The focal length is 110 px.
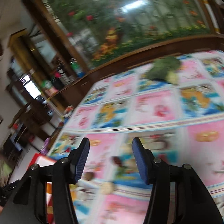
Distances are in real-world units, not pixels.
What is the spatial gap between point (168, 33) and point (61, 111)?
2.348 m

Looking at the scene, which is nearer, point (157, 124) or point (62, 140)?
point (157, 124)

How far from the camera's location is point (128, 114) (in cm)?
31.2

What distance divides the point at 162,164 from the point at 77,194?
0.750ft

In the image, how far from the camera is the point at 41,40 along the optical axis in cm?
287.2

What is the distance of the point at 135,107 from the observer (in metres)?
0.319

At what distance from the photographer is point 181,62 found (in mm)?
274

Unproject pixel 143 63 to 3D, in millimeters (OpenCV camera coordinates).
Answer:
(365, -558, 1103)

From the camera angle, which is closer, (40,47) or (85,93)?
(85,93)

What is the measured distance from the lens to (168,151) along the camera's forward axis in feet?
0.565

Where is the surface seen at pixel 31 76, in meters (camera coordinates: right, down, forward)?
(-1.696, -0.768, 1.678)

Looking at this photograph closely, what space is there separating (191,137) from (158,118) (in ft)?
0.316

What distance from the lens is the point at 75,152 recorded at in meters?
0.088

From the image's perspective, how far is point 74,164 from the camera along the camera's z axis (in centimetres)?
7.2

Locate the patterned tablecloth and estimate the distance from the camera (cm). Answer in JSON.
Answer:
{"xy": [154, 107], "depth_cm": 27.8}

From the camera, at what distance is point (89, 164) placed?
0.801 feet

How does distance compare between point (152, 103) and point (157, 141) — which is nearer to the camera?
point (157, 141)

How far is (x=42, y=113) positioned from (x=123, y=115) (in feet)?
12.518
